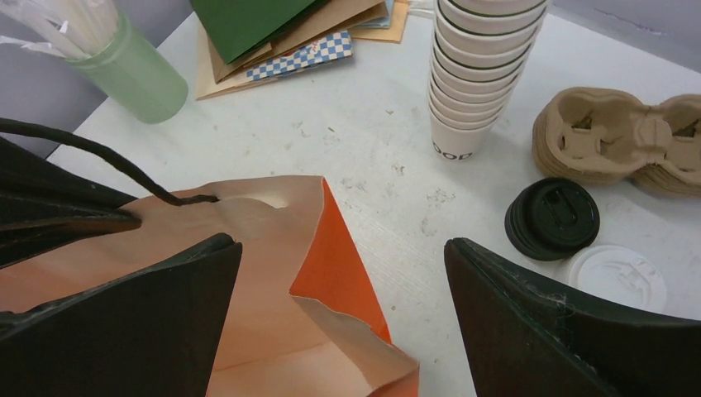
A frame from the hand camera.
**With x increasing rightward in the image, would sorting the list [the white lid at (609, 272), the white-lidded cup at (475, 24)] by ascending x leave it unchanged? Answer in JSON.**
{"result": "no"}

**In a nearest-first ordering of the black lid at (550, 222) and the white-lidded cup by distance from the camera, would placing the white-lidded cup first be wrong or correct? Answer in JSON.**
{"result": "correct"}

**If a hand at the photo's centre retreats from the white-lidded cup, does it go left or right? Answer in JSON.**
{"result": "left"}

**If the two were slid sideways, each keeping its distance from the camera, until they overlapped in the picture, which of the black lid at (550, 222) or the white-lidded cup would be on top? Answer in JSON.**
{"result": "the white-lidded cup"}

**To push the white lid at (609, 272) away from the gripper, which side of it should your hand go on, left or right, as seen from the camera? Answer in JSON.**
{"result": "left"}

